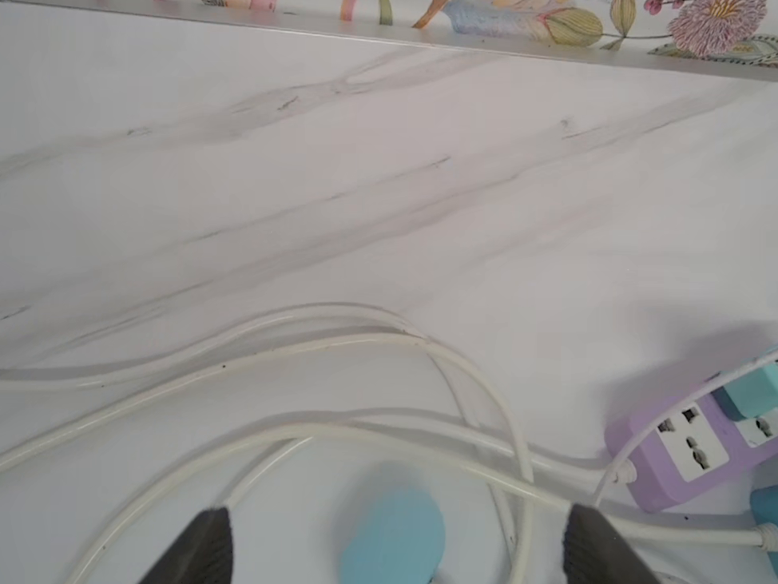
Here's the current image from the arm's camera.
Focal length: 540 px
(1) To set a cup down as far from the purple power strip at x=714, y=446 as possible, which side of the image should it go on, right or left? Return JSON.
Solution: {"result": "left"}
(2) If the robot's rightward approach in the camera view was meant to end in line with the purple power strip at x=714, y=446, which error did it make, stopped short or overshot? Return JSON.
Solution: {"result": "stopped short"}
